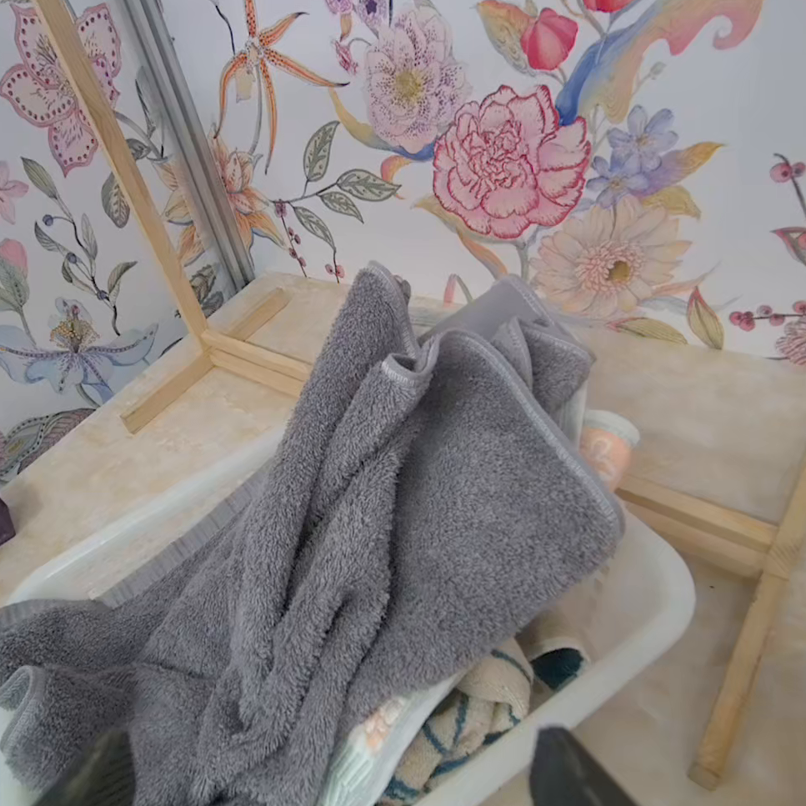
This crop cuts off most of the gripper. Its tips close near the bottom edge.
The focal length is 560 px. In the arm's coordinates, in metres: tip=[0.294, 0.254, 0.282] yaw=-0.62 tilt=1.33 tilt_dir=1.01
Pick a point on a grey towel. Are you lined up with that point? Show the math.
Grey towel: pixel (372, 536)
Where the gripper would land if it went straight down: below the picture
Error right in the picture ≈ -0.009 m
Error up in the picture ≈ 0.151 m
Picture right, in the arm's axes = (cos(yaw), sin(yaw)) = (cos(-0.62), sin(-0.62)) = (0.814, -0.581)
Picture up, in the arm's axes = (-sin(yaw), cos(yaw)) = (0.581, 0.814)
Move = error right · picture right + error up · picture up = -0.009 · (0.814, -0.581) + 0.151 · (0.581, 0.814) = (0.080, 0.128) m
New position = tip + move = (0.294, 0.254) + (0.080, 0.128) = (0.374, 0.382) m
Length of the move = √(0.080² + 0.128²) = 0.151 m
Lined up (within 0.02 m)? 0.151 ≥ 0.02, so no
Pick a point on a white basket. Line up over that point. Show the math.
White basket: pixel (667, 596)
Where the gripper would land if it went straight down: below the picture
Error right in the picture ≈ 0.123 m
Error up in the picture ≈ 0.121 m
Picture right, in the arm's axes = (cos(yaw), sin(yaw)) = (cos(-0.62), sin(-0.62)) = (0.814, -0.581)
Picture up, in the arm's axes = (-sin(yaw), cos(yaw)) = (0.581, 0.814)
Move = error right · picture right + error up · picture up = 0.123 · (0.814, -0.581) + 0.121 · (0.581, 0.814) = (0.170, 0.027) m
New position = tip + move = (0.294, 0.254) + (0.170, 0.027) = (0.464, 0.281) m
Length of the move = √(0.170² + 0.027²) = 0.172 m
Lined up before the move (within 0.02 m)? 0.172 ≥ 0.02, so no
